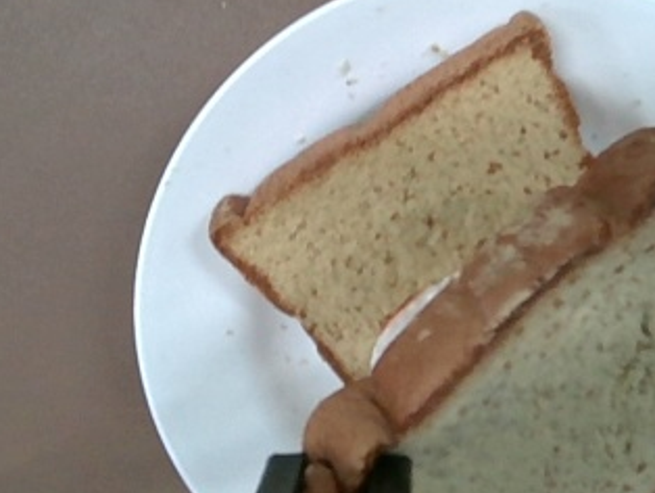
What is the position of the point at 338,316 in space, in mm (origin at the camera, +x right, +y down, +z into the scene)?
(4, 21, 249)

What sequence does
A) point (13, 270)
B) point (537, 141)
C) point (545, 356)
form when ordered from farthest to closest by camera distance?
point (13, 270) → point (537, 141) → point (545, 356)

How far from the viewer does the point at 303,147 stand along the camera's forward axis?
0.829 ft

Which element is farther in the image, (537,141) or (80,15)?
(80,15)

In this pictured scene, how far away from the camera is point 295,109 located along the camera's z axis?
246 millimetres

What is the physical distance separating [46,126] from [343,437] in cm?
18.0

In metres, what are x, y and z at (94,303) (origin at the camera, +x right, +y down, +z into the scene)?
(-0.082, 0.020, 0.297)

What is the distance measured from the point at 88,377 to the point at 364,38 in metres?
0.161

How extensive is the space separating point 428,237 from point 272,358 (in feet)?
0.240

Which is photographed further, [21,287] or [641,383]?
[21,287]

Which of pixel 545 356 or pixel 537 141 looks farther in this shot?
pixel 537 141

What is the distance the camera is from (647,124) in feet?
0.795

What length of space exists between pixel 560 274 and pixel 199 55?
6.31 inches

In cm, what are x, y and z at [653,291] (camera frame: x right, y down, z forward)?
(7.0, 1.0, 16.9)

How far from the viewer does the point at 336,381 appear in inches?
11.24

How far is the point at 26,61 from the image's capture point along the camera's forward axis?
0.277 meters

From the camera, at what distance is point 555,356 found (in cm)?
16.5

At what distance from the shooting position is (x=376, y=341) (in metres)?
0.251

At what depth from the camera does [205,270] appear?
26.0 centimetres

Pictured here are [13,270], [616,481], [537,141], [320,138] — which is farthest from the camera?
[13,270]

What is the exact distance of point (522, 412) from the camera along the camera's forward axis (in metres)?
0.167

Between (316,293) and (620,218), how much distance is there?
0.109 m
